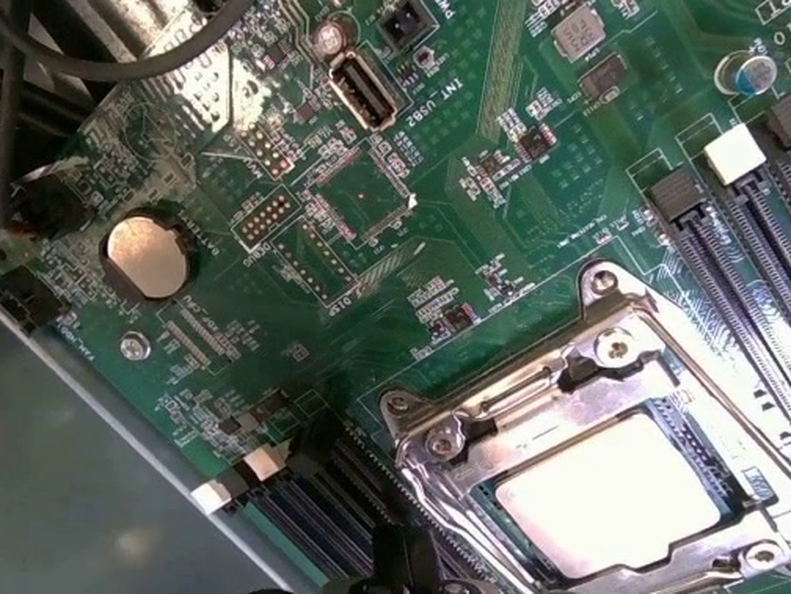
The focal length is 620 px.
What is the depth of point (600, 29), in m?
0.111
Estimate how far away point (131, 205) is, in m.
0.145
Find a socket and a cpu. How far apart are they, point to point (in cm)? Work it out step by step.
Socket: pixel (606, 442), depth ≈ 14.2 cm
Cpu: pixel (606, 497), depth ≈ 14.9 cm
Offset across the image ≈ 1.5 cm
Depth offset = 14.9 - 14.2 = 0.7 cm
Straight-line distance = √(offset across the image² + depth offset²) = √(1.5² + 0.7²) = 1.7 cm
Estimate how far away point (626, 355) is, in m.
0.133
